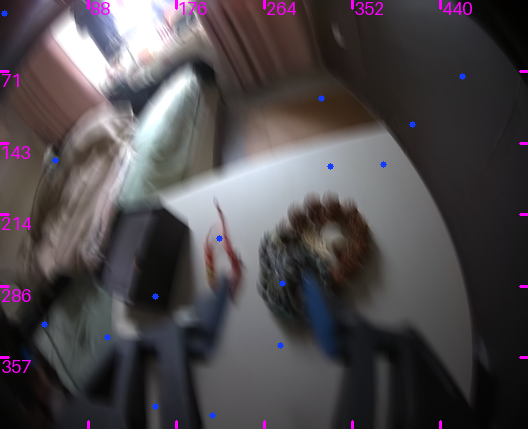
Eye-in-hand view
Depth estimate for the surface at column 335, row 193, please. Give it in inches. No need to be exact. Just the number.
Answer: 8
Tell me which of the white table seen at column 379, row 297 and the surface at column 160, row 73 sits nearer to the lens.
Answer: white table seen at column 379, row 297
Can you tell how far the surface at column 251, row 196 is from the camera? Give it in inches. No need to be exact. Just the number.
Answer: 9
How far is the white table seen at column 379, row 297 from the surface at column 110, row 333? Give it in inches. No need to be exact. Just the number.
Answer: 15
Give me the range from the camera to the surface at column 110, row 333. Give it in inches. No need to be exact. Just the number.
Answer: 9
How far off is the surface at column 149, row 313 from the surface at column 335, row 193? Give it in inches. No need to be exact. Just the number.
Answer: 10
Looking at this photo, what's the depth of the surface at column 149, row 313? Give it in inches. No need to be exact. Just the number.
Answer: 8
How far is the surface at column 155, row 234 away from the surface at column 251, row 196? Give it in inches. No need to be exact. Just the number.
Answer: 5
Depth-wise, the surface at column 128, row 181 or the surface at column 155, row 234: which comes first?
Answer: surface at column 155, row 234
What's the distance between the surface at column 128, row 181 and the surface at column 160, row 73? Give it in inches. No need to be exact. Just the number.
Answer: 36
